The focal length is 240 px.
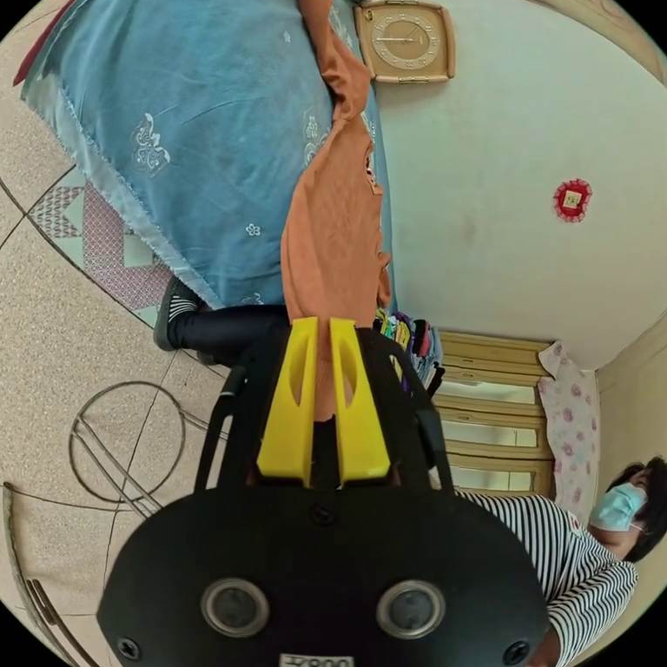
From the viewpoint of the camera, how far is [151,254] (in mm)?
607

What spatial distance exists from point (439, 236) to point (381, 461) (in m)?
1.600

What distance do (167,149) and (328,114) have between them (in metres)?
0.366

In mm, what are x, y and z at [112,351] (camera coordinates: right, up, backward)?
(-647, -55, -534)

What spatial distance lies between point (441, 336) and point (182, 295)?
205.1 centimetres

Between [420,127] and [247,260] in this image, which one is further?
[420,127]

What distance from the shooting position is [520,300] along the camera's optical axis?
1.583 meters

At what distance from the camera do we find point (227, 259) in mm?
421

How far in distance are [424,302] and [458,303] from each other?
28.7cm

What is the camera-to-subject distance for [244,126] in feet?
0.728

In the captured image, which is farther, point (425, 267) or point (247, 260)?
point (425, 267)

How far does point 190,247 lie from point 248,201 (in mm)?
201

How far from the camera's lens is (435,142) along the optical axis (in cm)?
89.8

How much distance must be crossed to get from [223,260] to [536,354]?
2544 millimetres

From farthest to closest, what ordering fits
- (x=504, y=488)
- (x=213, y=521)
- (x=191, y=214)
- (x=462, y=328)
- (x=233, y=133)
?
(x=462, y=328)
(x=504, y=488)
(x=191, y=214)
(x=233, y=133)
(x=213, y=521)

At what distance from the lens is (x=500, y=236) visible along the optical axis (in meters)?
1.217

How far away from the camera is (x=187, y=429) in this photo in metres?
0.820

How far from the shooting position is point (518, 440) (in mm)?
1575

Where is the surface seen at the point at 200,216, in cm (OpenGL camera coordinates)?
(-22.1, 19.5, -34.2)

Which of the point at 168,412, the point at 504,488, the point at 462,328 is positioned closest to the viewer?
the point at 168,412

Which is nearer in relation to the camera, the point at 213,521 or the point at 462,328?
the point at 213,521

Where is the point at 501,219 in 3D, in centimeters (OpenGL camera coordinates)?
(97.2, 64.8, -112.0)

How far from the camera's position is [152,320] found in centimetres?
65.5
